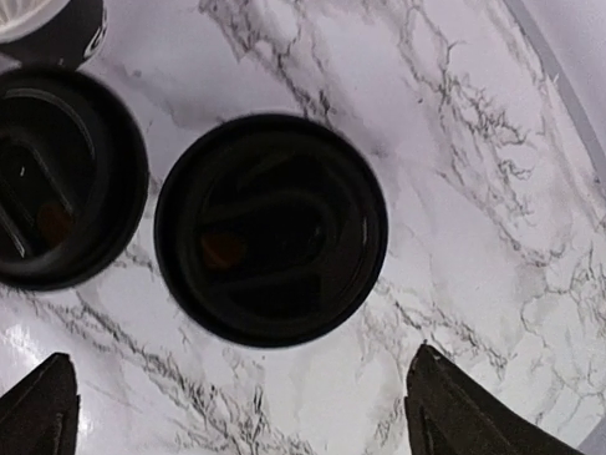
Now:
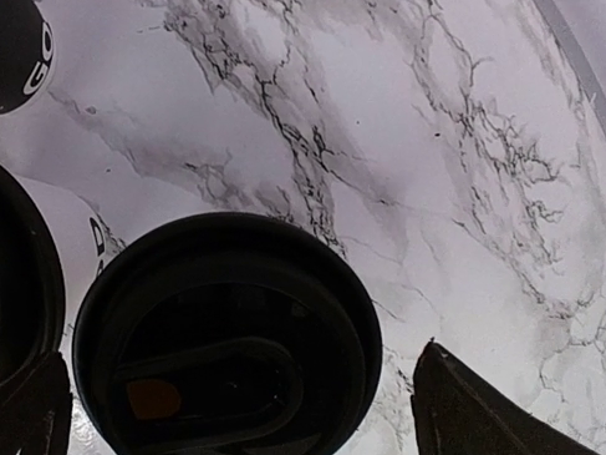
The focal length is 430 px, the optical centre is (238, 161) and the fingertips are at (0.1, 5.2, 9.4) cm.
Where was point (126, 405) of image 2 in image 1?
[199, 259]
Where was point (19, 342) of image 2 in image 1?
[111, 218]
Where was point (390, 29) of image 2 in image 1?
[380, 16]
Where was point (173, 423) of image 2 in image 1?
[237, 271]
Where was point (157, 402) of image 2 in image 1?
[225, 250]
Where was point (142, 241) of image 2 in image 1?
[213, 135]
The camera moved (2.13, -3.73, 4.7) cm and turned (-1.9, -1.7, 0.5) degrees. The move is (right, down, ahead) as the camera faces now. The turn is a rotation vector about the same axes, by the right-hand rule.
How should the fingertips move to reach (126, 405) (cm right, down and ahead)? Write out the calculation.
Same point in image 1: (199, 259)
Lens distortion: too large to triangulate
Depth ≈ 9.8 cm
Right of the camera ≈ -2.9 cm
Down from the camera ≈ 6.4 cm
From the fingertips = (right, down, depth) − fingertips = (-2.9, 6.4, 9.8) − (0.1, 5.2, 9.4) = (-3.0, 1.2, 0.4) cm
Between the fingers? maybe
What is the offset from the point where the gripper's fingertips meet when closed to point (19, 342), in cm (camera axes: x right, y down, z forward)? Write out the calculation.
Same point in image 1: (111, 218)
Lens distortion: too large to triangulate
Depth ≈ 9.8 cm
Right of the camera ≈ -5.9 cm
Down from the camera ≈ 4.8 cm
From the fingertips = (right, down, depth) − fingertips = (-5.9, 4.8, 9.8) − (0.1, 5.2, 9.4) = (-6.0, -0.4, 0.4) cm
Between the fingers? no
